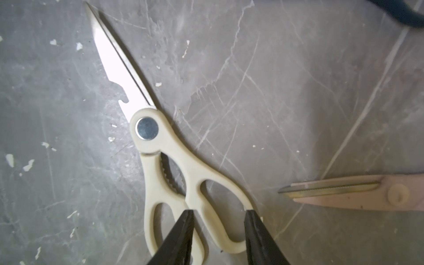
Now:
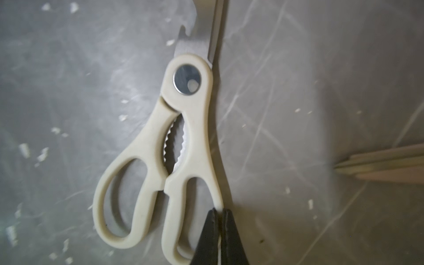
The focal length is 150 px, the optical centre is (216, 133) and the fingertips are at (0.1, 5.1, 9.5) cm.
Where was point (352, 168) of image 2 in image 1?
[290, 193]
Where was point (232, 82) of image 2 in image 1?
[205, 120]
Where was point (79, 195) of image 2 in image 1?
[60, 204]
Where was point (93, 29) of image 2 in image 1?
[94, 66]
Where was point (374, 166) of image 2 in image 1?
[306, 193]
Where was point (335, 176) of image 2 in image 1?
[280, 199]
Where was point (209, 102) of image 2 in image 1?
[176, 136]
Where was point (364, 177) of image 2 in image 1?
[300, 201]
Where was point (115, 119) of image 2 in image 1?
[104, 140]
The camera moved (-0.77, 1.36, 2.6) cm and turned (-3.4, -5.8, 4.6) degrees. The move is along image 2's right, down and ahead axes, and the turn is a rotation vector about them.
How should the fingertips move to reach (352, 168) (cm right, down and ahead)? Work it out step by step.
In image 1: (290, 193)
Lens distortion: small
Without the rotation = (290, 193) rotated by (3.4, 5.8, -4.6) degrees = (313, 179)
Disparity in x = 313 - 352 = -39 px
Pixels from centre = 313 - 216 = 97 px
Depth = (focal length * move right - pixels from centre * move ahead) / disparity = (150 * (-0.77) - 97 * 2.6) / (-39) = (-115.5 - 252.2) / (-39) = -367.7 / (-39) = 9.4 cm
Right of the camera = (x - centre x) * depth / focal length = (352 - 216) * 9.4 / 150 = 8.5 cm
Down from the camera = (y - centre y) * depth / focal length = (168 - 133) * 9.4 / 150 = 2.2 cm
From the fingertips = (right, down, depth) - fingertips = (8.5, 2.2, 9.4) - (0.1, 5.1, 9.5) = (8.4, -2.9, -0.1) cm
Is that point where the fingertips would close? no
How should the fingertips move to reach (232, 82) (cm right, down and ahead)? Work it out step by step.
In image 1: (205, 120)
Lens distortion: small
Without the rotation = (205, 120) rotated by (3.4, 5.8, -4.6) degrees = (219, 111)
Disparity in y = 111 - 82 = 29 px
Pixels from centre = 111 - 133 = -22 px
Depth = (focal length * move down - pixels from centre * move ahead) / disparity = (150 * 1.36 - (-22) * 2.6) / 29 = (204 - (-57.2)) / 29 = 261.2 / 29 = 9.0 cm
Right of the camera: about 1.0 cm
Down from the camera: about -2.8 cm
From the fingertips = (right, down, depth) - fingertips = (1.0, -2.8, 9.0) - (0.1, 5.1, 9.5) = (0.9, -7.9, -0.5) cm
Is that point where the fingertips would close? no
